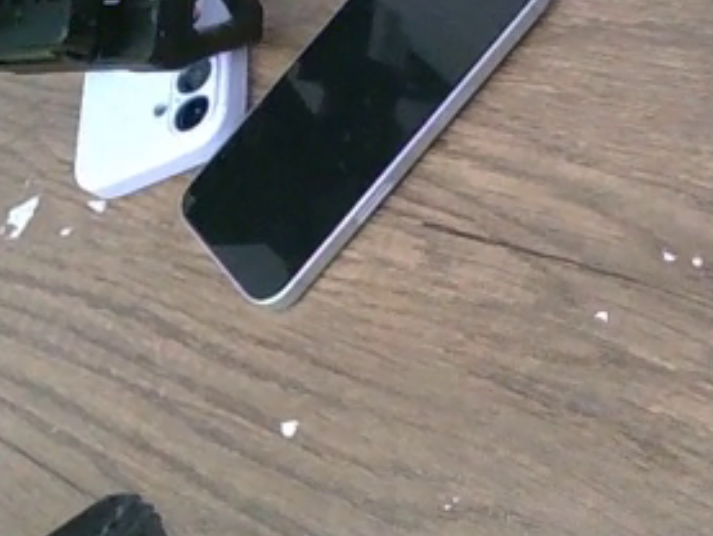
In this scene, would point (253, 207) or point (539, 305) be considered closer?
point (539, 305)

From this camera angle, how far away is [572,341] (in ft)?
0.921

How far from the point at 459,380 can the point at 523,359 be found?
0.021m

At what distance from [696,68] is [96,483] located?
0.784 feet

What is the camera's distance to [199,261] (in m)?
0.369

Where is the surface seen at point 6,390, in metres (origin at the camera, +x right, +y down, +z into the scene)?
(-0.130, 0.045, 0.397)

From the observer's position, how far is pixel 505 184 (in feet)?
1.022

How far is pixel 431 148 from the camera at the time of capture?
332 mm

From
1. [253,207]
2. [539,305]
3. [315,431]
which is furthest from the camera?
[253,207]

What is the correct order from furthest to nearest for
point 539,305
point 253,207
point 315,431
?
point 253,207 → point 315,431 → point 539,305

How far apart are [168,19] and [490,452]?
0.547ft

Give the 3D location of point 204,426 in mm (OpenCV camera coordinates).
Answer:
(-49, 51, 340)

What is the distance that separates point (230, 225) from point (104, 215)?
0.238ft

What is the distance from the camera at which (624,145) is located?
0.963ft

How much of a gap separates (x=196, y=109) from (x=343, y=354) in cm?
11.9

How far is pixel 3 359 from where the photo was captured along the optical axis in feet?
1.326

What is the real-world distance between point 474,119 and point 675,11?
73mm

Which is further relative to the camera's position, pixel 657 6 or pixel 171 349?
pixel 171 349

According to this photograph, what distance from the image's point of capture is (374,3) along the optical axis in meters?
0.360

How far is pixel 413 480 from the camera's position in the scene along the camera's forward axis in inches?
11.49

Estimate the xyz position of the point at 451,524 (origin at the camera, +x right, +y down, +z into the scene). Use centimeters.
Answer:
(2.7, 7.0, 28.1)

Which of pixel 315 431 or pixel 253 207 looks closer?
pixel 315 431

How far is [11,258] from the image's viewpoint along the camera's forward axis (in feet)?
1.395
